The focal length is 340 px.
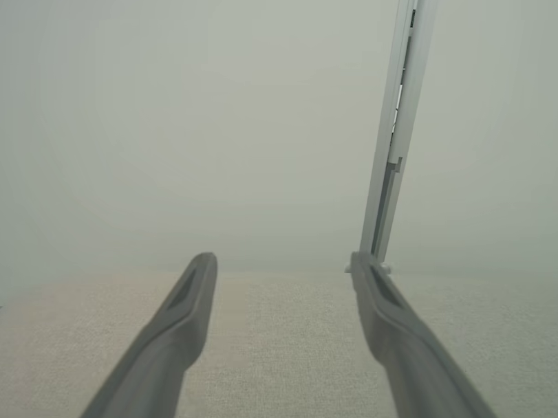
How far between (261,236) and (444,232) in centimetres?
44.5

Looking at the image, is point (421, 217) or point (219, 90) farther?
point (421, 217)

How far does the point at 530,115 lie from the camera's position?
0.728 meters

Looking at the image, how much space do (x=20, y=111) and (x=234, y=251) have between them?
534mm

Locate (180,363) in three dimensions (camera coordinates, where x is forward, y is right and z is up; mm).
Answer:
(73, -22, -35)

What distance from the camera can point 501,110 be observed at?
727mm

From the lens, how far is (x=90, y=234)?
792mm

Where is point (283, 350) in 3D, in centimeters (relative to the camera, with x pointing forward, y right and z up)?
(31.1, 0.5, -13.6)

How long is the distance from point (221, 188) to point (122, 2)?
0.395m

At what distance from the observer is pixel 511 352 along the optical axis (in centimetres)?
32.1

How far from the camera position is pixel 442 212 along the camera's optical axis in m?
0.793

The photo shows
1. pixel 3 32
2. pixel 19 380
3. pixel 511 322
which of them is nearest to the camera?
pixel 19 380

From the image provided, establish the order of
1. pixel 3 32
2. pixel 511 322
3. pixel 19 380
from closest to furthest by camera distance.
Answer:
pixel 19 380
pixel 511 322
pixel 3 32

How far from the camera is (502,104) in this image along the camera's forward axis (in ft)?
2.372

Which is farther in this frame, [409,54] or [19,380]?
[409,54]

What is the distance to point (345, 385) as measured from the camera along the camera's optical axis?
271mm

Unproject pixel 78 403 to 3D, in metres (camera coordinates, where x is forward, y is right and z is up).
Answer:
(0.246, -0.155, -0.150)

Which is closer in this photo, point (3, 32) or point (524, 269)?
point (3, 32)

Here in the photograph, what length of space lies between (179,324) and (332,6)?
739 mm

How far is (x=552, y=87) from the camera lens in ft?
2.333

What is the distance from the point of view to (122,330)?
0.335 meters

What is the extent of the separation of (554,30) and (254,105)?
63.7cm

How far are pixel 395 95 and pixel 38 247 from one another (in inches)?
34.91
